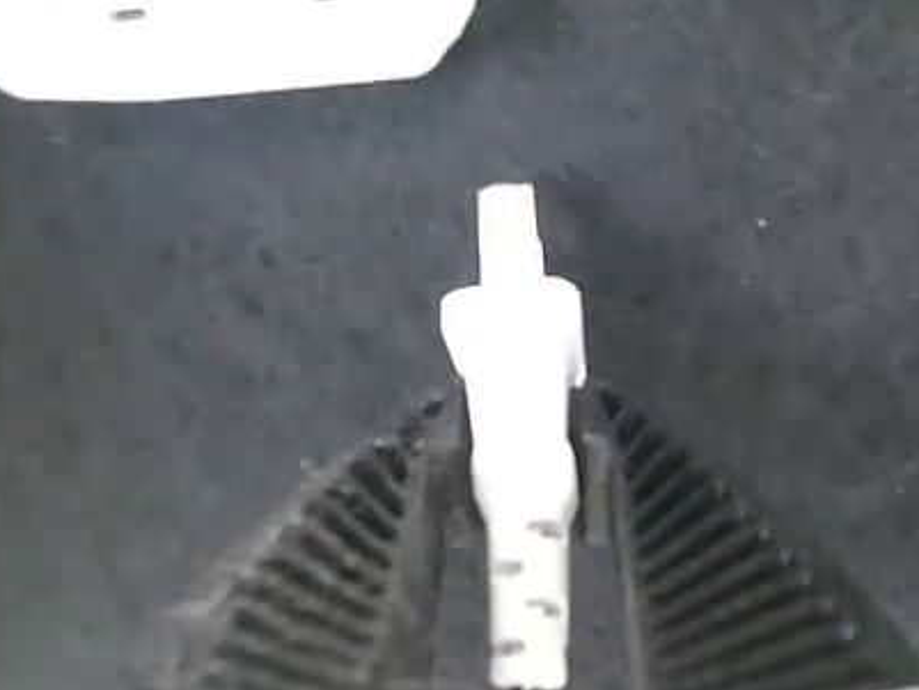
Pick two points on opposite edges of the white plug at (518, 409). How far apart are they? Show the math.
True span ≈ 5.7 cm
Endpoints: (502, 184), (538, 689)
Apparent span = sqrt((538 - 502)^2 + (689 - 184)^2) = 506 px
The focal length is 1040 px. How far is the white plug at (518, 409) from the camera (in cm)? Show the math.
Distance = focal length * true span / apparent span = 1040 * 5.7 / 506 = 11.7 cm
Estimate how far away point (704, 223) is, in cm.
12.8
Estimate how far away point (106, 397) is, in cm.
14.6
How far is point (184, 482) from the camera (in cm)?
15.3
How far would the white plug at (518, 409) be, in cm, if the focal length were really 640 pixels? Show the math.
Distance = focal length * true span / apparent span = 640 * 5.7 / 506 = 7.2 cm
